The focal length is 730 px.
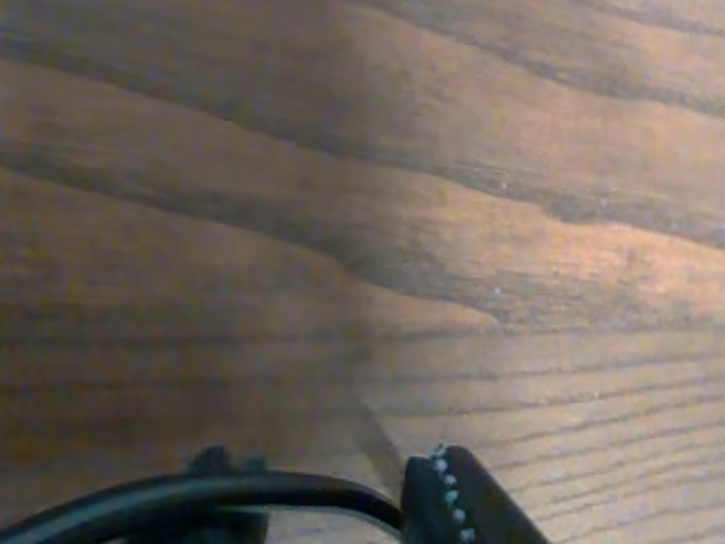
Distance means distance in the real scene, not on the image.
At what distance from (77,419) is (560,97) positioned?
0.101 metres

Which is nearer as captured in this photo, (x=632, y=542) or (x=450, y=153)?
(x=450, y=153)

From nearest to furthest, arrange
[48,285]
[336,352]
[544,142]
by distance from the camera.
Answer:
[48,285], [336,352], [544,142]

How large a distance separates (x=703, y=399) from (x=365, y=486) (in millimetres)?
87

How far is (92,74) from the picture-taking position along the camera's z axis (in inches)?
3.70

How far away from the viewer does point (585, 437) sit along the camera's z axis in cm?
14.3

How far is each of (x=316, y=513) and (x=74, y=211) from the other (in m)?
0.058

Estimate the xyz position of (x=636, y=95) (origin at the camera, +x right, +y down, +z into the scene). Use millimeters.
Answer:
(56, -36, 148)

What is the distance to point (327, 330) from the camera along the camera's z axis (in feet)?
0.372

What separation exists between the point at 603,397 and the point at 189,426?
0.083 metres

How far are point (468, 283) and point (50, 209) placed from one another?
0.227 ft

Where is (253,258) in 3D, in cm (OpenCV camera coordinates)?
(-1.6, -0.2, 10.7)

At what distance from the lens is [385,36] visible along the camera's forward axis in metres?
0.117

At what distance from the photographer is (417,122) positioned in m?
0.121

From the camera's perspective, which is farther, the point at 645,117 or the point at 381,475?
the point at 645,117

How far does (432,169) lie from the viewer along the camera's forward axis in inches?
4.84

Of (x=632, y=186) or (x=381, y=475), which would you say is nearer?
(x=381, y=475)

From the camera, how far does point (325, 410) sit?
114 mm

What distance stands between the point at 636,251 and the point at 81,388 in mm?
109

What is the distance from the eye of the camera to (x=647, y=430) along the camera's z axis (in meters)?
0.153

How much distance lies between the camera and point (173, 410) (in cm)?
10.1

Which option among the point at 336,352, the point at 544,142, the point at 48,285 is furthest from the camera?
the point at 544,142

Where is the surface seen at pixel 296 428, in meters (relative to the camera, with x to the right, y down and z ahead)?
(-0.010, 0.024, 0.111)
